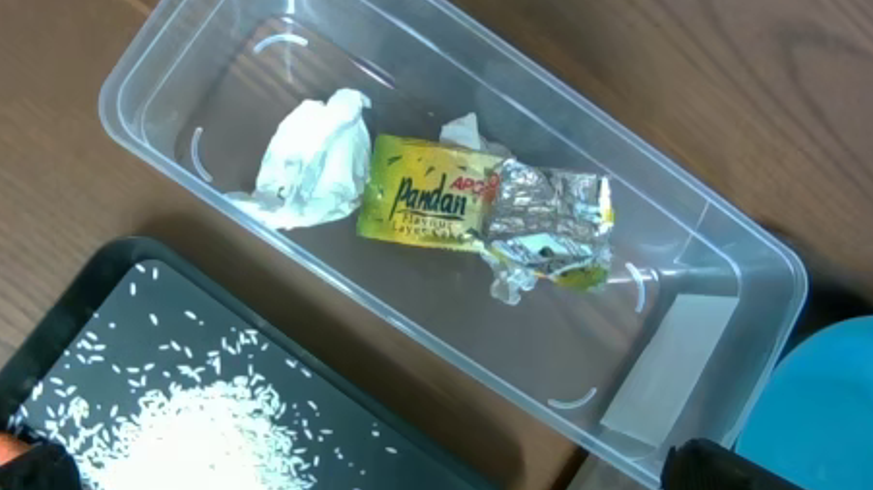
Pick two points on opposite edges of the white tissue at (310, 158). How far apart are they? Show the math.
Physical size ≈ 5.6 cm
Endpoints: (276, 132), (361, 196)
Size in pixels = √((361 − 276)² + (196 − 132)²) = 106 px
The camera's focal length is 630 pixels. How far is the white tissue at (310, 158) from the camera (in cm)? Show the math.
Depth = focal length × physical size ÷ size in pixels = 630 × 5.6 ÷ 106 = 33.3 cm
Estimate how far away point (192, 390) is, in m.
0.344
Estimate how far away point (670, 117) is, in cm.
40.4
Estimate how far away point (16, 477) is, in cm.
8.1
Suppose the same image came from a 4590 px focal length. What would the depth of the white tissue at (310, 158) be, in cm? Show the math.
Depth = focal length × physical size ÷ size in pixels = 4590 × 5.6 ÷ 106 = 242.5 cm
